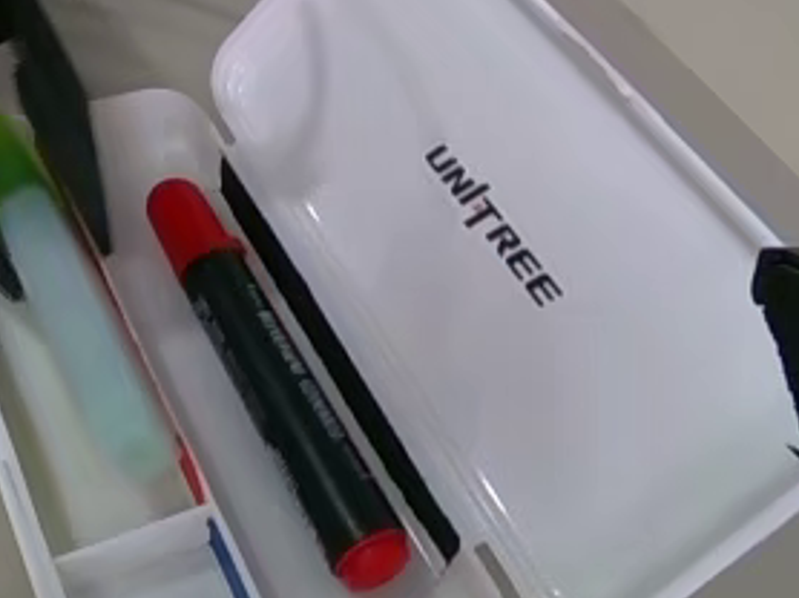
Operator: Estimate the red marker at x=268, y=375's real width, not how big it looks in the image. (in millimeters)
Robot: 17 mm
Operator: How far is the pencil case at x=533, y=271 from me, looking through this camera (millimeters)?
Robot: 264 mm, roughly.
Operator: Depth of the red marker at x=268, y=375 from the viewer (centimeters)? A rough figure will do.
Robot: The camera is 27 cm from the red marker at x=268, y=375.
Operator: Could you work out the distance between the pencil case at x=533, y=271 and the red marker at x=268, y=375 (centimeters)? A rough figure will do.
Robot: 7 cm
